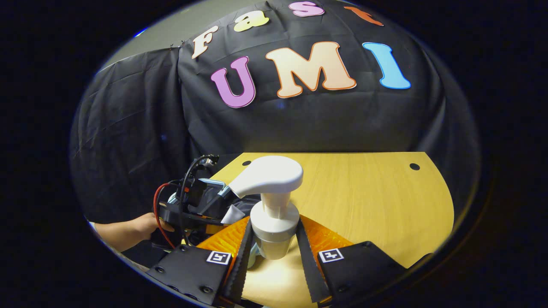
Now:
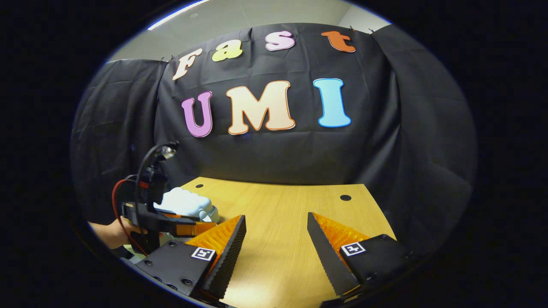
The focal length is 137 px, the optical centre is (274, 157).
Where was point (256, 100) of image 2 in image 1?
[305, 60]
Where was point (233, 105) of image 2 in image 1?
[278, 67]
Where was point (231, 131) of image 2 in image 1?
[281, 94]
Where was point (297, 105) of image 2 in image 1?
[353, 64]
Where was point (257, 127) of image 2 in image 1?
[312, 88]
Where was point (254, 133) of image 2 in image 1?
[309, 95]
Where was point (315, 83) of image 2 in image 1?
[364, 45]
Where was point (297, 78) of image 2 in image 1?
[344, 40]
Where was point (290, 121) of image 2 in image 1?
[349, 80]
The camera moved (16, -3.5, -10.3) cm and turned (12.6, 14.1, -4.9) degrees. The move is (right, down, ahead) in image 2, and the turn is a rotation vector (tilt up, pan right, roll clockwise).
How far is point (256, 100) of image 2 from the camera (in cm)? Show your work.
Match in image 1: (305, 60)
Lens distortion: too large to triangulate
Depth ~ 74.5 cm
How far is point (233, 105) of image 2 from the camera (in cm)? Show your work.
Match in image 1: (278, 67)
Lens distortion: too large to triangulate
Depth ~ 76.8 cm
